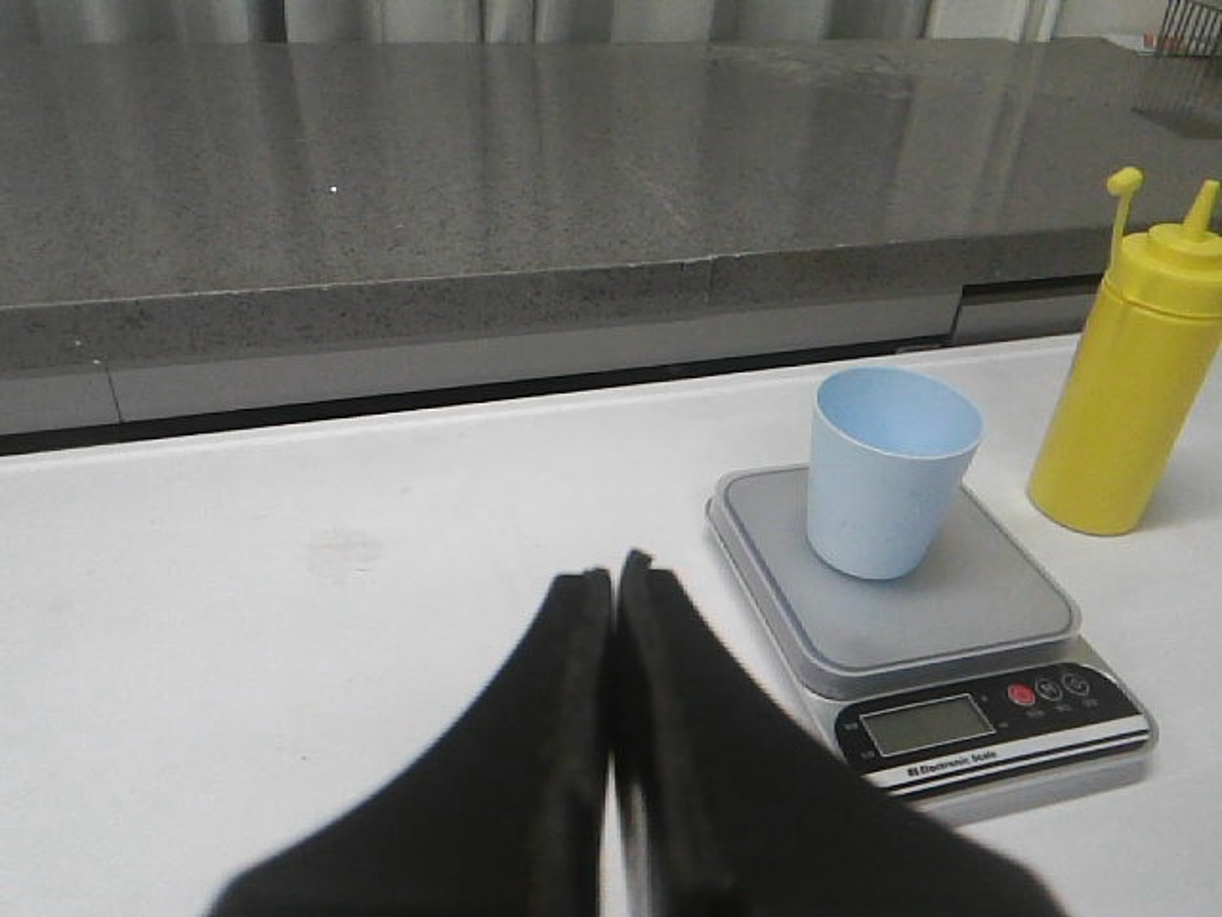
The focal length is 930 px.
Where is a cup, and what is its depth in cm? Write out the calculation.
Pixel: (892, 430)
Edges: (833, 566), (917, 373)
Apparent span = sqrt((917 - 833)^2 + (566 - 373)^2) = 210 px
Physical span: about 10.0 cm
Depth = focal length * physical span / apparent span = 930 * 10.0 / 210 = 44.3 cm
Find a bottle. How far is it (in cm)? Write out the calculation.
Pixel: (1152, 333)
Edges: (1092, 534), (1174, 224)
Apparent span = sqrt((1174 - 1092)^2 + (534 - 224)^2) = 321 px
Physical span: about 17.7 cm
Depth = focal length * physical span / apparent span = 930 * 17.7 / 321 = 51.3 cm
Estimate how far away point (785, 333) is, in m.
0.685
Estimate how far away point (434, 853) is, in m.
0.062
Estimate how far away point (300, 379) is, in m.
0.589
